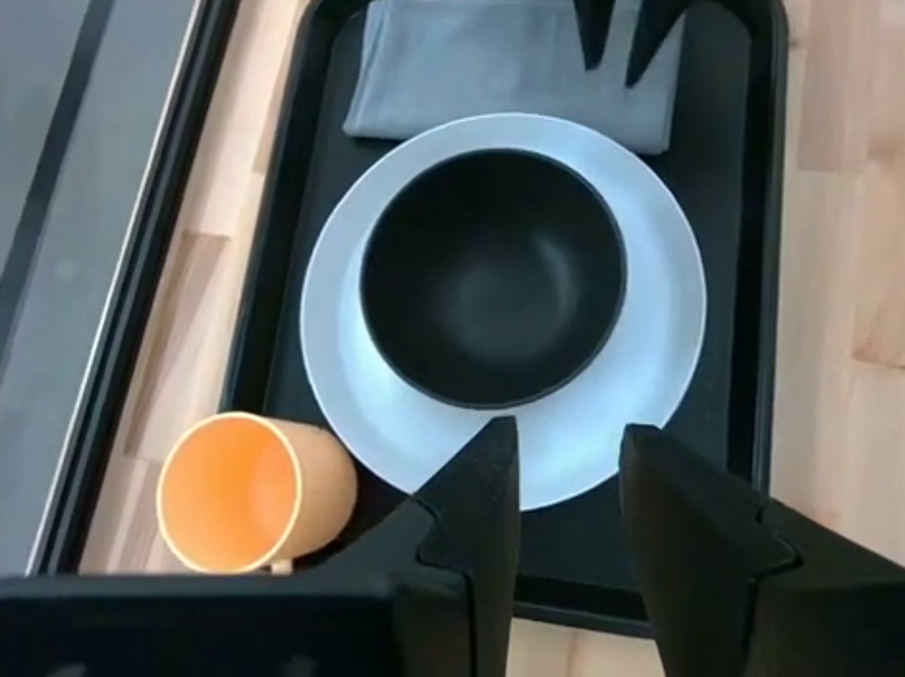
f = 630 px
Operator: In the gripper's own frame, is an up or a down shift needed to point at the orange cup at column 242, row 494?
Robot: Move down.
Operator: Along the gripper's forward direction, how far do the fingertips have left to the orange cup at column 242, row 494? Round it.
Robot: Roughly 0.23 m ahead of the tips.
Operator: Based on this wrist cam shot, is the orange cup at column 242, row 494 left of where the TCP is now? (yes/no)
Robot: Yes
